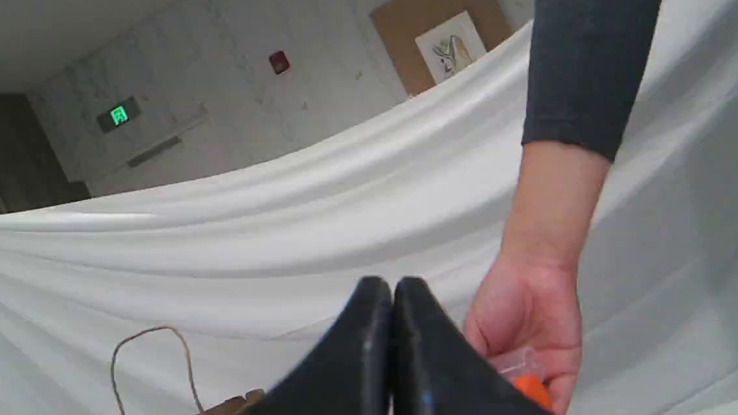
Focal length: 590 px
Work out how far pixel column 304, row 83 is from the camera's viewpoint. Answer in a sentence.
It's about 4.8 metres away.

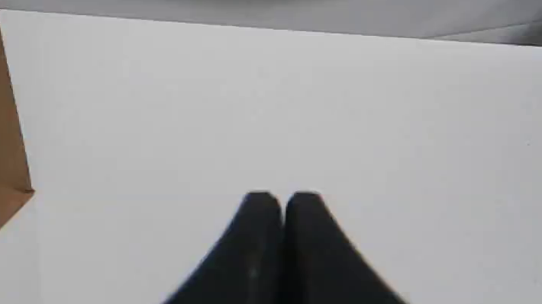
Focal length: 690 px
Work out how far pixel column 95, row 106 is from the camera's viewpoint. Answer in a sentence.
It's about 0.6 metres away.

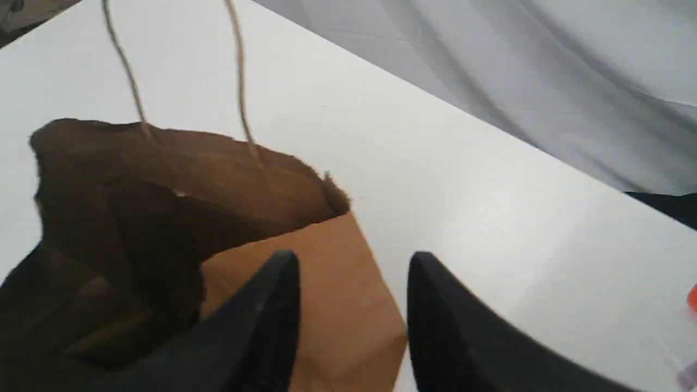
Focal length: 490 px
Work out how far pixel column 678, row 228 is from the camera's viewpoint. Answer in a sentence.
It's about 0.5 metres away.

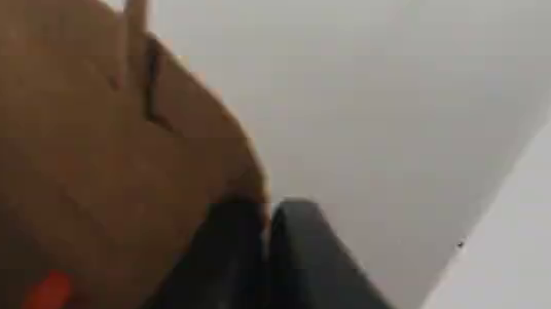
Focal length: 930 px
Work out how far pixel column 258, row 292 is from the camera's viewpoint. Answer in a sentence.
It's about 0.1 metres away.

